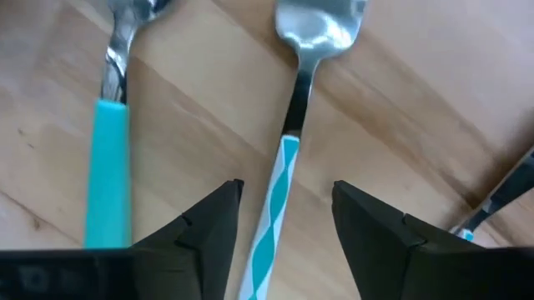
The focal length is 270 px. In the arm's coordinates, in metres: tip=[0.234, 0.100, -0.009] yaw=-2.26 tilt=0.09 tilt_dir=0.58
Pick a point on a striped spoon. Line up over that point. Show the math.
Striped spoon: pixel (288, 158)
Where the gripper would land: (292, 195)
Gap right in the image ~ -0.003 m
Gap up in the image ~ 0.016 m
Image right, in the arm's axes = (cos(yaw), sin(yaw)) = (cos(-2.26), sin(-2.26)) = (-0.636, -0.772)
Image up, in the arm's axes = (-sin(yaw), cos(yaw)) = (0.772, -0.636)
Move = gap right * image right + gap up * image up = -0.003 * (-0.636, -0.772) + 0.016 * (0.772, -0.636) = (0.014, -0.008) m
Goal = tip + move = (0.234, 0.100) + (0.014, -0.008) = (0.248, 0.092) m
Length of the move = sqrt(0.014**2 + (-0.008)**2) = 0.016 m
Lined up before the move (within 0.02 m)? 0.016 < 0.02, so yes
